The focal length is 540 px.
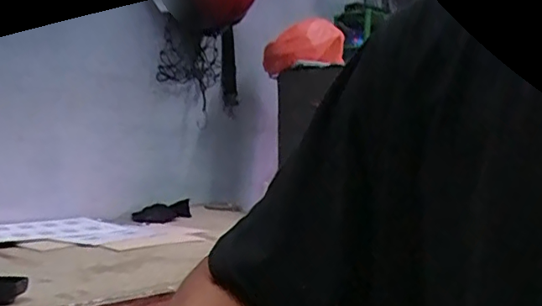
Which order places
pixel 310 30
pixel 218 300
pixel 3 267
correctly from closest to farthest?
pixel 218 300 < pixel 3 267 < pixel 310 30

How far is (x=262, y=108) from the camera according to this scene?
1.77 meters

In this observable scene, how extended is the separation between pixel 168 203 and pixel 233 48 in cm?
52.0

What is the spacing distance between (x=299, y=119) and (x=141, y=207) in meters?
0.55

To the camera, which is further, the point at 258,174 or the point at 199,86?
the point at 258,174

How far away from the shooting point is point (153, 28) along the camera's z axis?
155.7 cm

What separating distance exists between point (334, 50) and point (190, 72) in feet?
1.40

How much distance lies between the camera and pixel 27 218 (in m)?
1.50

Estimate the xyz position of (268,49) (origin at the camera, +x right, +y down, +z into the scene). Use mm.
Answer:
(-6, -313, 1633)

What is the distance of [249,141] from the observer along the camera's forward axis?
1777mm

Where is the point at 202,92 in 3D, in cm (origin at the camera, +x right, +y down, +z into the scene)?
(-20.2, -18.0, 159.9)

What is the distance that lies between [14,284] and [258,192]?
3.543 feet

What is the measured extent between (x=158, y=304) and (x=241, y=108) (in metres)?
1.04

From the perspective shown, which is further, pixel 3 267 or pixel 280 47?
pixel 280 47

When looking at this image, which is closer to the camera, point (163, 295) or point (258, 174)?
point (163, 295)

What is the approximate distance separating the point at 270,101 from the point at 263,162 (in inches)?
7.91

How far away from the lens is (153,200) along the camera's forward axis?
65.85 inches

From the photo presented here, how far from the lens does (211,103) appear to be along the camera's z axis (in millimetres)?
1650

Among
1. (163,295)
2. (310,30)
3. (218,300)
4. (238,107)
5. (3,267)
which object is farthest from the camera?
(238,107)

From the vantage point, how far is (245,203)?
1723mm

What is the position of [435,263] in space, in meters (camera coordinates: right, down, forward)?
(0.111, 0.075, 0.366)

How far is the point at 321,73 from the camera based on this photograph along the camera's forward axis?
158.3 cm

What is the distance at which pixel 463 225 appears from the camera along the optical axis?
1.191 feet
